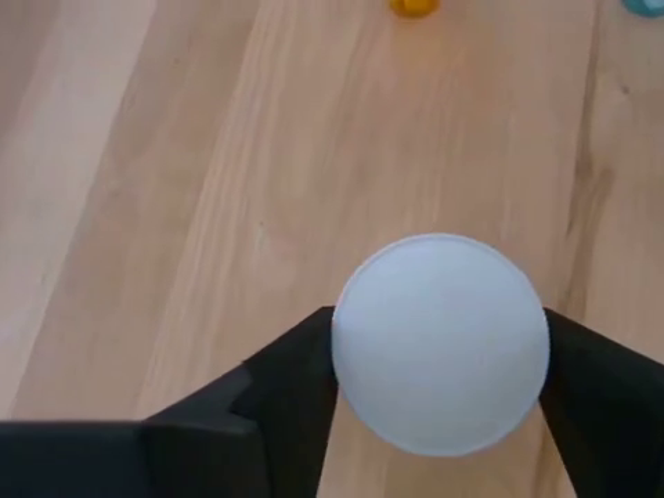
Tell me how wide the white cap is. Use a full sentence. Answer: Measured across, the white cap comes to 43 mm.
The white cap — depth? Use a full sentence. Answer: The distance from the camera to the white cap is 88 mm.
